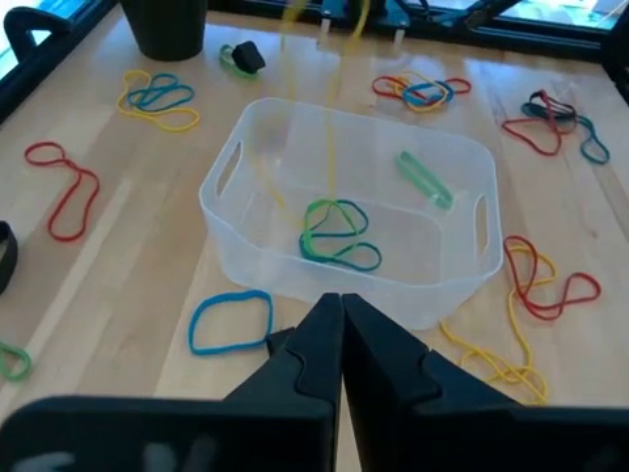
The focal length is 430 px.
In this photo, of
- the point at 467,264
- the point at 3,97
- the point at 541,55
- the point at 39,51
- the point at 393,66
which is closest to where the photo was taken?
the point at 467,264

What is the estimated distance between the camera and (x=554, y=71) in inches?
23.71

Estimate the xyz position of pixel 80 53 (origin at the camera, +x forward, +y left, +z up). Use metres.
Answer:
(0.504, 0.288, 0.225)

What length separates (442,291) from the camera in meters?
0.271

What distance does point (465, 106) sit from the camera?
520 mm

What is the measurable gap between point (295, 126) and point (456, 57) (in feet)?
1.161

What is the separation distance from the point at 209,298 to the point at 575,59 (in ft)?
2.071

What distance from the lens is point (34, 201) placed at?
349 mm

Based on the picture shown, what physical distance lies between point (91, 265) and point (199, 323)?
0.329 feet

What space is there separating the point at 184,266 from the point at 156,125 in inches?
7.36

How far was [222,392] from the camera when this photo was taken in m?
0.269

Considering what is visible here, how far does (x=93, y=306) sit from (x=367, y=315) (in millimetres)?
266

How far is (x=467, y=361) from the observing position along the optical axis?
1.001 feet

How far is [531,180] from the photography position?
44.3cm

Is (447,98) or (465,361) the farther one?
(447,98)

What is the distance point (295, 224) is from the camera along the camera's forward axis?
364 millimetres

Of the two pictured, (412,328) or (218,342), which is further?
(412,328)

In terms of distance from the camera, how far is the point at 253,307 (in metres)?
0.311

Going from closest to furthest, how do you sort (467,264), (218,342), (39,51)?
(218,342), (467,264), (39,51)

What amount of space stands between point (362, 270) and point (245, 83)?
11.38 inches

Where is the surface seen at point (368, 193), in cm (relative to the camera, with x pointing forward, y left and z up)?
(40.3, -5.0, 4.0)

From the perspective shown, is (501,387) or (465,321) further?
(465,321)

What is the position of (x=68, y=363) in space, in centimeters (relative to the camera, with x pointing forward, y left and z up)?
(26.6, 16.1, -8.4)
